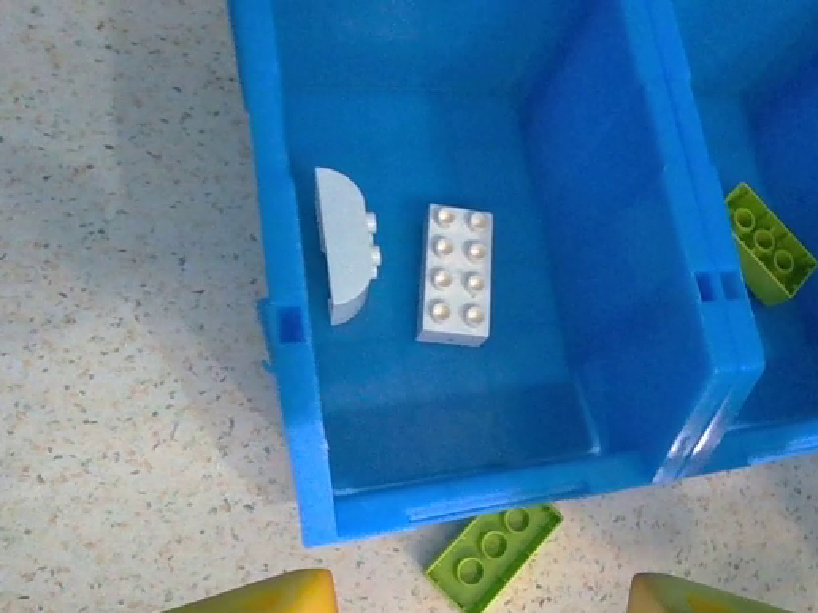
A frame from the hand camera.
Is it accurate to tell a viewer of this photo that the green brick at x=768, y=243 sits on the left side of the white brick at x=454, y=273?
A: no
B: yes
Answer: A
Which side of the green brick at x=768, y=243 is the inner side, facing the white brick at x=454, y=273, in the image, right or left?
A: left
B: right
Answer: A
